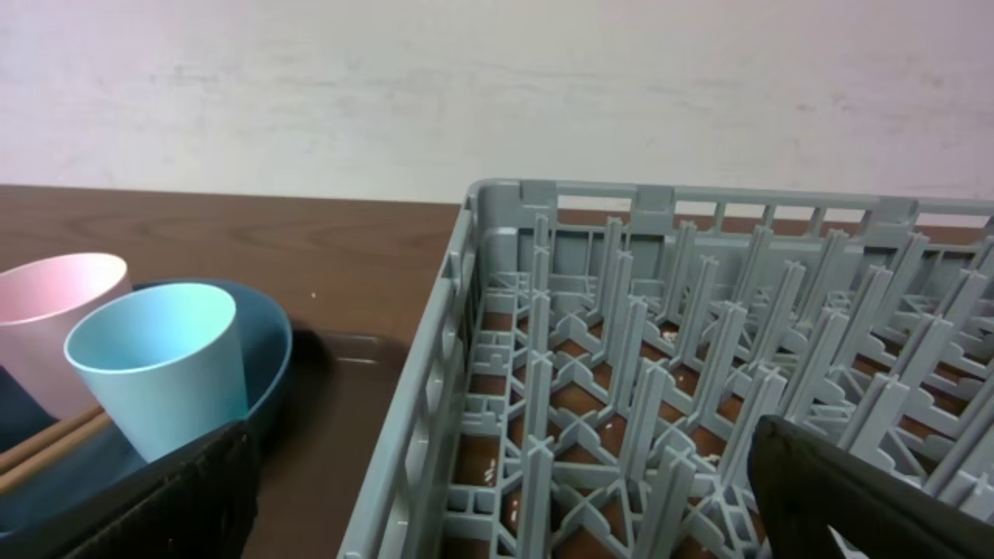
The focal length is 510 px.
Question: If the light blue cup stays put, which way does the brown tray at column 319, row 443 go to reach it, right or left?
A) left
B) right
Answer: A

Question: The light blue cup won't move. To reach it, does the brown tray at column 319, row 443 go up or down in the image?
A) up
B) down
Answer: A

